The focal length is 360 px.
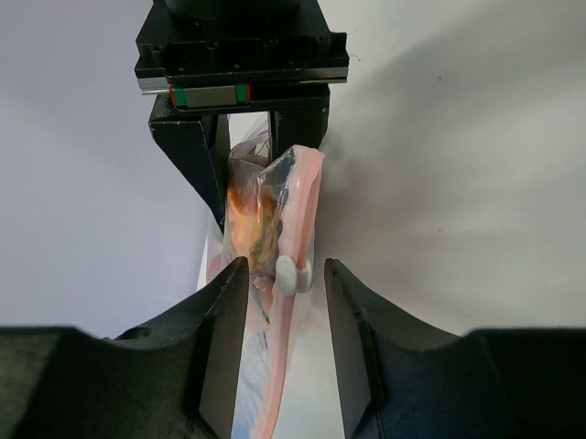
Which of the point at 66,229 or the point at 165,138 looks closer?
the point at 165,138

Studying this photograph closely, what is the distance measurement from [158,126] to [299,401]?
0.286 metres

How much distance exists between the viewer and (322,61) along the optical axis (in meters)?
0.132

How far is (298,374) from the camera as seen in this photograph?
340 millimetres

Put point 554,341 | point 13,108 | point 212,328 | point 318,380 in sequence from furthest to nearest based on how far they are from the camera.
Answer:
point 13,108, point 318,380, point 212,328, point 554,341

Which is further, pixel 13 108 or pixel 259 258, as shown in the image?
pixel 13 108

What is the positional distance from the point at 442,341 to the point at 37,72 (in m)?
0.722

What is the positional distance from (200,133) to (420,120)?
0.631 feet

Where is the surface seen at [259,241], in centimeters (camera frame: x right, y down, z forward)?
(-1.6, 0.9, 16.1)

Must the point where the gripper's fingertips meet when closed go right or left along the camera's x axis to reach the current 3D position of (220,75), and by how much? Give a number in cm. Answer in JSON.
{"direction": "left", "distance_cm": 2.5}

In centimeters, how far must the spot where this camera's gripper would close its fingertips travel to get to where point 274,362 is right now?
5.7

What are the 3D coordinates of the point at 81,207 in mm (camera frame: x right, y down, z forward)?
(-359, -26, 595)

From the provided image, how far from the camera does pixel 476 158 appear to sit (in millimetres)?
225

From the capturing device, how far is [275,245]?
0.155 meters

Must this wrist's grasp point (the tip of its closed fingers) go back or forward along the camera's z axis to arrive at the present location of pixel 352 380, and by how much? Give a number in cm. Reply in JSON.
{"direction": "back", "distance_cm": 6.3}

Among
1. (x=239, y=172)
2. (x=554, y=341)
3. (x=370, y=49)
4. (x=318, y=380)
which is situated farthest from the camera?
(x=370, y=49)

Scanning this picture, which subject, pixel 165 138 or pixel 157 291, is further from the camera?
pixel 157 291

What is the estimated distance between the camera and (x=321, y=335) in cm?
32.4

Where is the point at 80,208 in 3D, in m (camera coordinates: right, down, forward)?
(-0.360, -0.025, 0.594)

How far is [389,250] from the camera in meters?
0.274

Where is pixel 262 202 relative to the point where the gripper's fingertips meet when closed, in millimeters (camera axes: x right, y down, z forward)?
(-12, -28, 9)

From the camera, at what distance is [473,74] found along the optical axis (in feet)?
0.788

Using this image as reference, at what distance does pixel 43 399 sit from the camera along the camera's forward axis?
3.1 centimetres

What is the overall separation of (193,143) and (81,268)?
0.557 m

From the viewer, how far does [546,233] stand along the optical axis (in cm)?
18.2

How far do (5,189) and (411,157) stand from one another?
1.972ft

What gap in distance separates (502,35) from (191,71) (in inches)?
8.22
